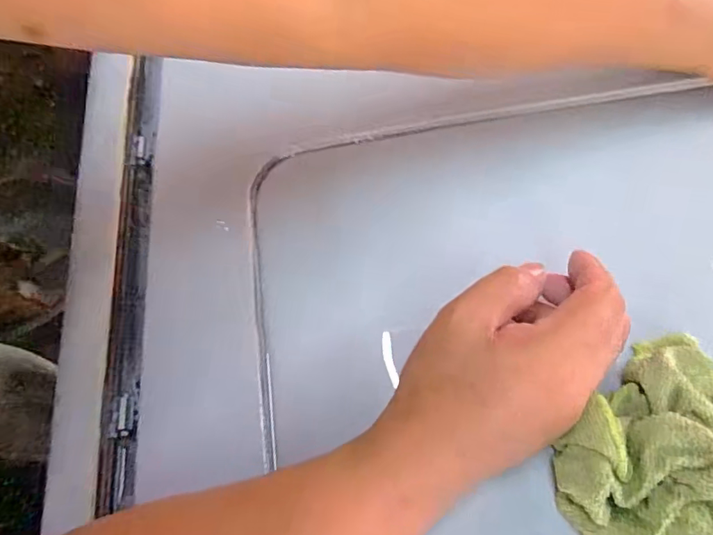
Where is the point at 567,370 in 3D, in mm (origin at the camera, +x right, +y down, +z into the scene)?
(93, 45, 204)

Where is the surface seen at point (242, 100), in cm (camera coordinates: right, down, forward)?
(-7.4, -11.3, 36.6)

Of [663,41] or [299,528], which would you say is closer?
[299,528]

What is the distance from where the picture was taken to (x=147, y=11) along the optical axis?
0.664 ft

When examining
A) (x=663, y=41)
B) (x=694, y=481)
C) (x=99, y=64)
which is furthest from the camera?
(x=99, y=64)

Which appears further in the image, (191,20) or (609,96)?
(609,96)

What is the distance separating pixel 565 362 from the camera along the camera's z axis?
20.5 centimetres

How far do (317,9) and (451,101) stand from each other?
16.8 centimetres

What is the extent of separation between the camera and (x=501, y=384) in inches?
8.27

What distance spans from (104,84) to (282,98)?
107mm

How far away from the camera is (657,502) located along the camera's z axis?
20.8cm

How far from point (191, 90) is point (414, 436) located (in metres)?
0.27

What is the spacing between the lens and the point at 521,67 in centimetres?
28.4

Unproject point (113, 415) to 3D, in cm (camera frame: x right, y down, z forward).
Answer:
(-14.2, 9.0, 32.0)

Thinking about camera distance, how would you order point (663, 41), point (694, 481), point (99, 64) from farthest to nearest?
1. point (99, 64)
2. point (663, 41)
3. point (694, 481)

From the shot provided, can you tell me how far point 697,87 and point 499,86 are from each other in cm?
15.2

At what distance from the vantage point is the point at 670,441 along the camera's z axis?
0.684ft

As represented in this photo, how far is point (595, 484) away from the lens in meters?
0.21

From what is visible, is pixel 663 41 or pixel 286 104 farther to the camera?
pixel 286 104

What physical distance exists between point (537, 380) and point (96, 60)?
0.32 metres

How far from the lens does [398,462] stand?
0.716 ft

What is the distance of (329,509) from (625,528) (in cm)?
14.0

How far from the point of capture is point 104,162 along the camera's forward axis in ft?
1.19
